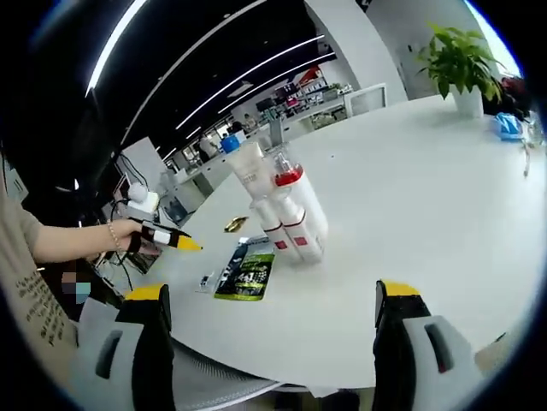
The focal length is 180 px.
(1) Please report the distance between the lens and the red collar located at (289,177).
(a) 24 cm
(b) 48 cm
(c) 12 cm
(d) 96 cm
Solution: (a) 24 cm
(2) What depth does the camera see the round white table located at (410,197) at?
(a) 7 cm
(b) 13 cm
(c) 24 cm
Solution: (c) 24 cm
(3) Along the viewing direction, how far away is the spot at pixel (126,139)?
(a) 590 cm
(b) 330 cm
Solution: (b) 330 cm
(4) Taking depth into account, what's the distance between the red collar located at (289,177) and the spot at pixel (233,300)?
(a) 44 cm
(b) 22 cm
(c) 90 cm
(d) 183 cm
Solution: (b) 22 cm
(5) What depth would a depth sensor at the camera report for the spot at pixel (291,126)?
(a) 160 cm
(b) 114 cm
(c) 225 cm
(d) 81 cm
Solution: (c) 225 cm
